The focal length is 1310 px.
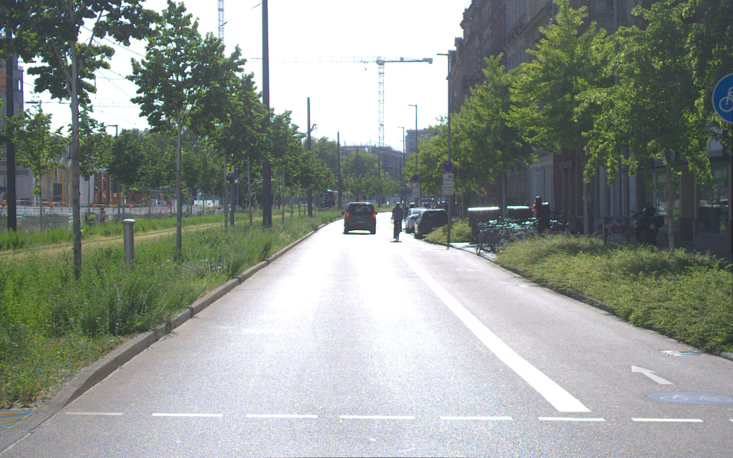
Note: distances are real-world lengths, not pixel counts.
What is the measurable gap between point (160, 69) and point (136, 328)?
1291cm

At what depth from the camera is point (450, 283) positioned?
27.2 metres

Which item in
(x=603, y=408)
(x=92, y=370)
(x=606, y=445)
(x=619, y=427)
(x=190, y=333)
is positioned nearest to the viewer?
(x=606, y=445)

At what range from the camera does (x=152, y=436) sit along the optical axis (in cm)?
892

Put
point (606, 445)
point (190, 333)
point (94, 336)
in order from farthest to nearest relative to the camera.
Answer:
point (190, 333)
point (94, 336)
point (606, 445)

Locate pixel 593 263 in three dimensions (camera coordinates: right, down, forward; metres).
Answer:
(4.52, 0.77, 25.77)

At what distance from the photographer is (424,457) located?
26.4 ft

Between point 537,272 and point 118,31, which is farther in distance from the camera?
point 537,272

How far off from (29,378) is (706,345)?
8114 millimetres

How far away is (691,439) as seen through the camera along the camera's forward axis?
356 inches

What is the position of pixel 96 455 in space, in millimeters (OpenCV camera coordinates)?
(-1651, 1414, 8072)

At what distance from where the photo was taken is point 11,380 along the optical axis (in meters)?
10.3

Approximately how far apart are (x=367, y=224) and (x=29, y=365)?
62932 millimetres

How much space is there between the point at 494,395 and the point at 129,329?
16.6 feet

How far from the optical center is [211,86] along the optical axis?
2671 cm

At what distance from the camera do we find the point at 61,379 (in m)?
10.9

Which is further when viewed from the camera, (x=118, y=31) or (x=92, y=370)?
(x=118, y=31)

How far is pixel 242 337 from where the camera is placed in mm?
15446

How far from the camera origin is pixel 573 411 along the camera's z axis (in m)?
10.2

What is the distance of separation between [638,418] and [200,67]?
59.5ft

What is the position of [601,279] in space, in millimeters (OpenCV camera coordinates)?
(4253, 990, 23391)

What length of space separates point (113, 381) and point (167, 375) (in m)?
0.57

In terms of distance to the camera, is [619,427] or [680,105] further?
[680,105]
